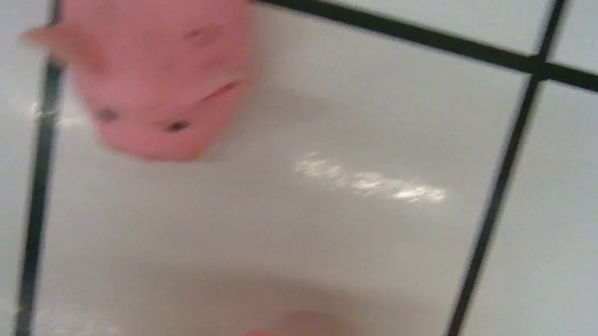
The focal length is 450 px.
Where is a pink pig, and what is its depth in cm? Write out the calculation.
Position in the image: (152, 32)
Opposite edges: (56, 59), (246, 59)
Size in the image = 246 - 56 = 190 px
Physical size ≈ 3.1 cm
Depth = focal length · physical size / size in the image = 450 · 3.1 / 190 = 7.3 cm
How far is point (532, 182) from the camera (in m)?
0.103
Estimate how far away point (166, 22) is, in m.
0.067
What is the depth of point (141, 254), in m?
0.100
